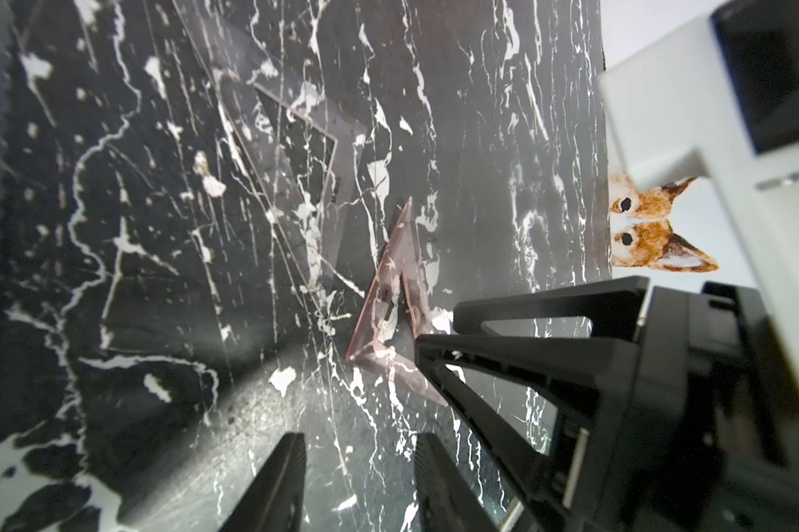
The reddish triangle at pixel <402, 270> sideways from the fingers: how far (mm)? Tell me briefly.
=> Roughly 22 mm right for the reddish triangle at pixel <402, 270>.
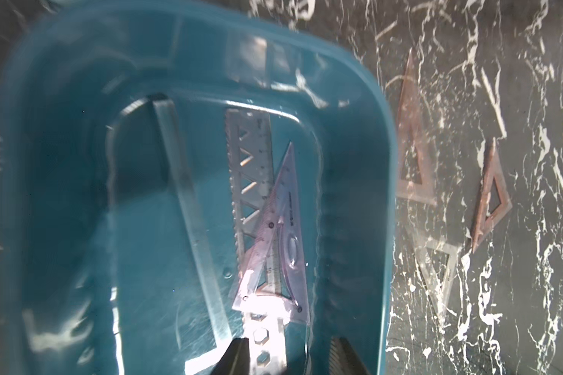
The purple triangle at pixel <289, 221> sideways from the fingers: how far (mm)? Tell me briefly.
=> Roughly 2 mm left for the purple triangle at pixel <289, 221>.
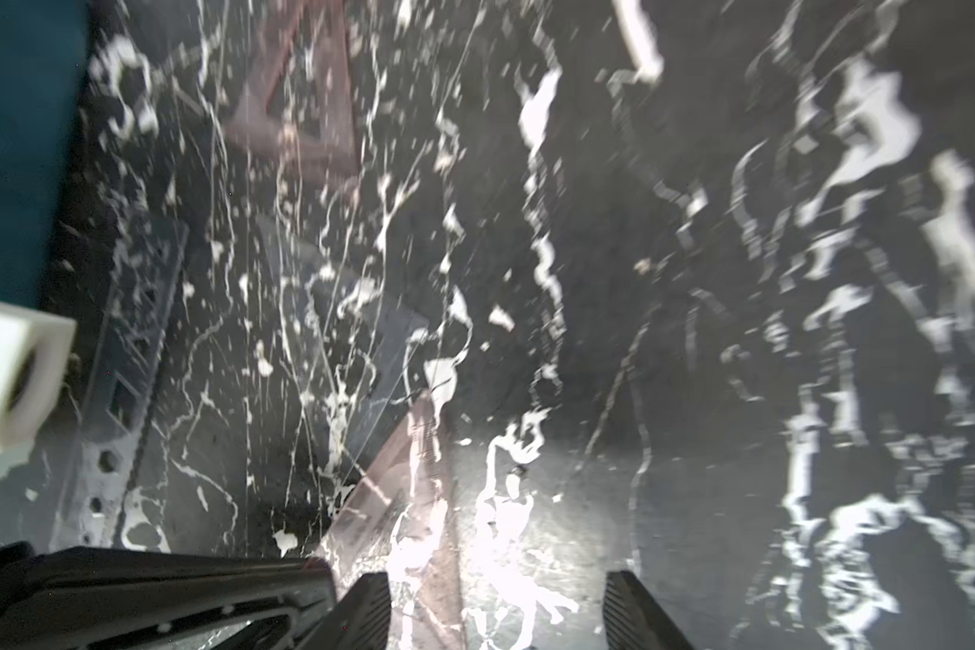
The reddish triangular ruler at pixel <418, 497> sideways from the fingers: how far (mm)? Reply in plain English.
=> Roughly 41 mm left for the reddish triangular ruler at pixel <418, 497>.
